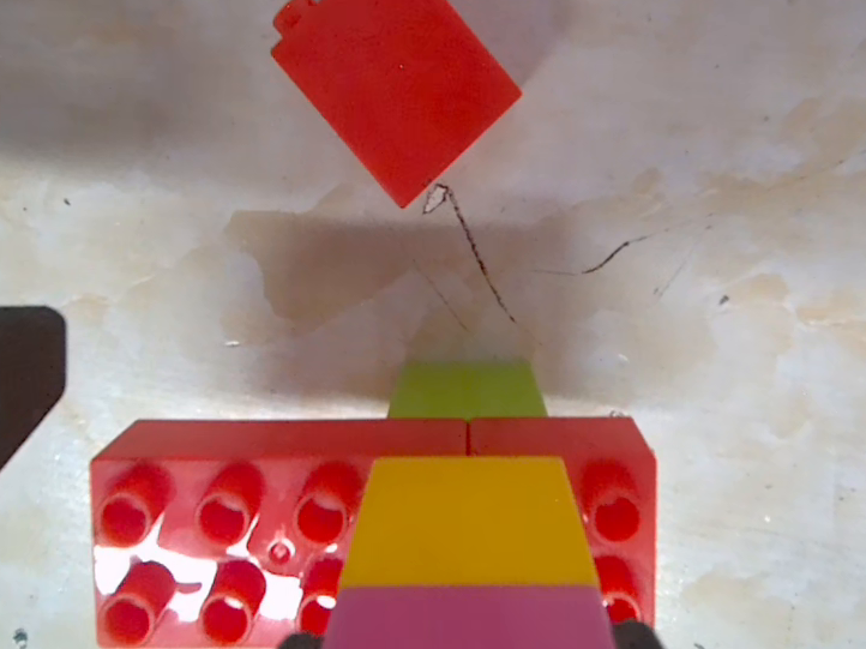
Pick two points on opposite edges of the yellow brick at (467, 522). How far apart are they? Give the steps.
Actual size ≈ 3.1 cm
Endpoints: (355, 524), (581, 520)
Size in the image = √((581 − 355)² + (524 − 520)²) = 226 px
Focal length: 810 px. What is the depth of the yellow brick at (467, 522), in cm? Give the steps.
Depth = focal length × actual size / size in the image = 810 × 3.1 / 226 = 11.1 cm
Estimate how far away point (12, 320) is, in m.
0.12
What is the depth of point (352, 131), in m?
0.16
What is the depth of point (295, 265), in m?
0.19
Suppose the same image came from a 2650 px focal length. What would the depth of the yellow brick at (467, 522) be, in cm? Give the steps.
Depth = focal length × actual size / size in the image = 2650 × 3.1 / 226 = 36.3 cm
